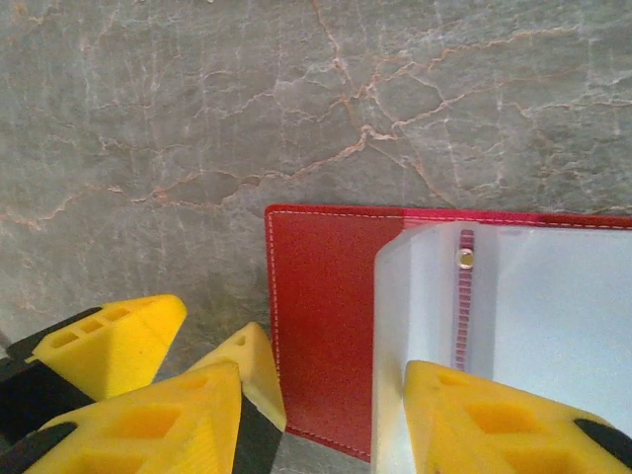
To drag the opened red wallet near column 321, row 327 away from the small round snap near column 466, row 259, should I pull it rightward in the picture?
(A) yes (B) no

B

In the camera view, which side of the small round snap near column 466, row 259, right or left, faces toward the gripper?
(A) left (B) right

A

